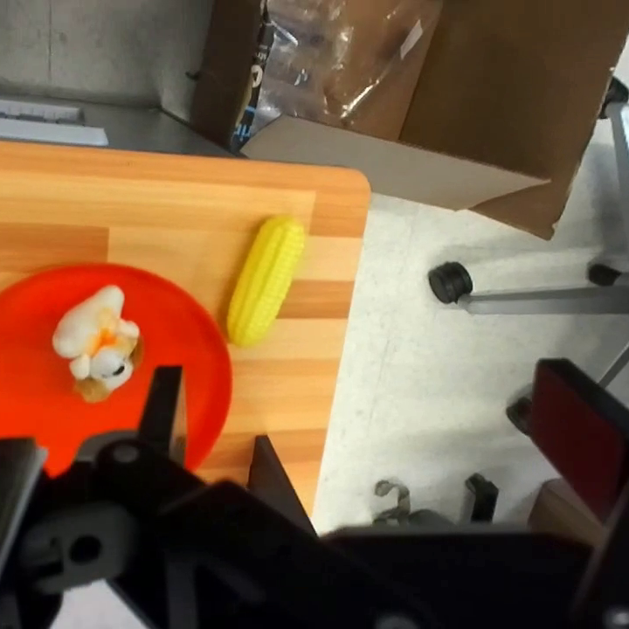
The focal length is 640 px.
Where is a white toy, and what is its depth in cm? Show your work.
Position in the image: (95, 342)
Opposite edges: (79, 304), (122, 383)
Size in the image = sqrt((122 - 79)^2 + (383 - 304)^2) = 90 px
Physical size ≈ 5.5 cm
Distance from the camera = focal length * physical size / size in the image = 640 * 5.5 / 90 = 39.1 cm
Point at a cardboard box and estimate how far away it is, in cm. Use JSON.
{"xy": [467, 134], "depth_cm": 86.6}
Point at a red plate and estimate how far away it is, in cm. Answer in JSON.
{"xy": [10, 398], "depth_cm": 41.0}
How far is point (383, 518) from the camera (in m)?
1.30
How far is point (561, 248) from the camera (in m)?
1.17
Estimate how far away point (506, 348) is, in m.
1.22
